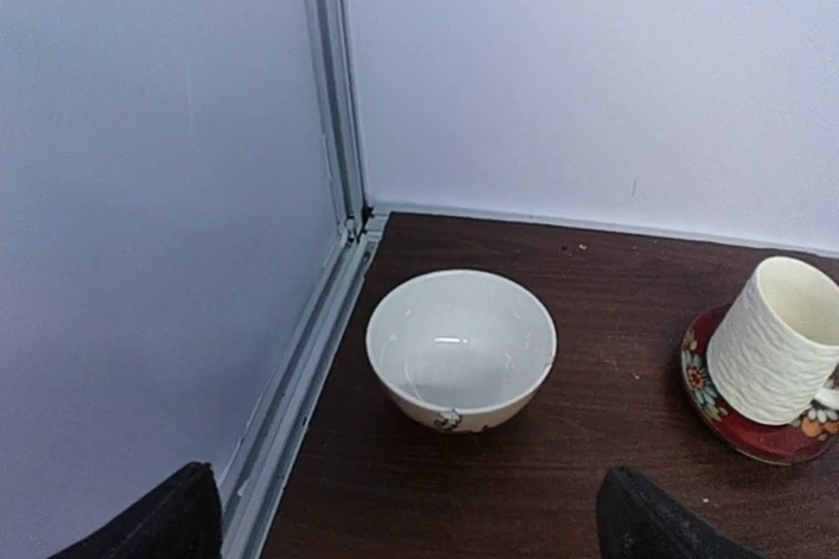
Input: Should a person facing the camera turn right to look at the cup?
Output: no
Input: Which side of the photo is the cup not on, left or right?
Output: left
